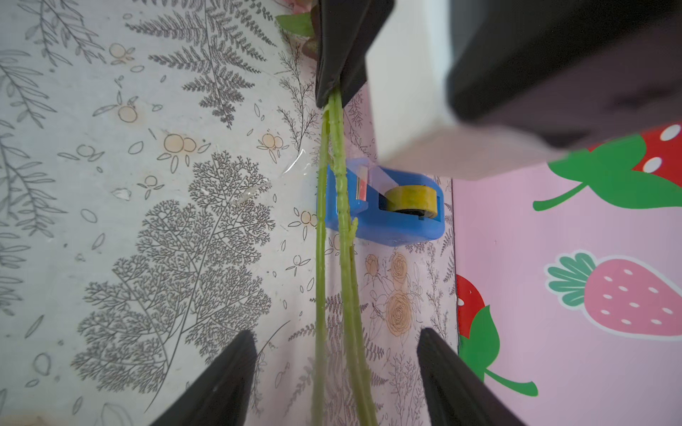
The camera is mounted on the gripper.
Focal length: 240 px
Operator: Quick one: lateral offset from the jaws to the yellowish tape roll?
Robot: 58mm right
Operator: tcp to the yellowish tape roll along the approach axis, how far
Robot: 113mm
